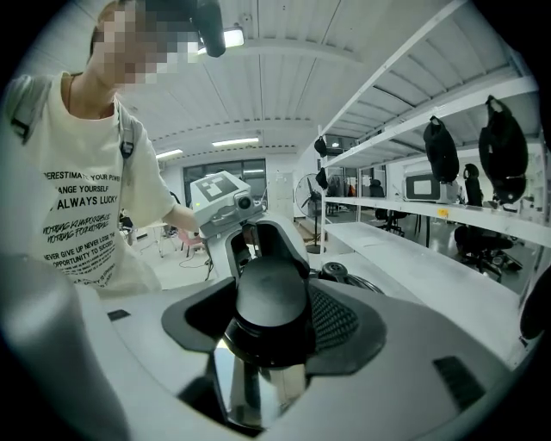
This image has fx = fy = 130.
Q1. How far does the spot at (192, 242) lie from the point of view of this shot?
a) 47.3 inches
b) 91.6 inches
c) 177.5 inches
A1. b

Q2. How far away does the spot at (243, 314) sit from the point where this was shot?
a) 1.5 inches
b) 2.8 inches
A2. b

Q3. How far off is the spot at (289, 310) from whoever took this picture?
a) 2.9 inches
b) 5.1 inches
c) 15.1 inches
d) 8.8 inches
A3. a

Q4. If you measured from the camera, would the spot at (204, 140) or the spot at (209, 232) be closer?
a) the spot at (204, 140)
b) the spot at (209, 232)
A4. b

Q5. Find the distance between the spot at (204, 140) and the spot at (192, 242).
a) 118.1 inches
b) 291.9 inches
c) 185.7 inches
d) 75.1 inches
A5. a

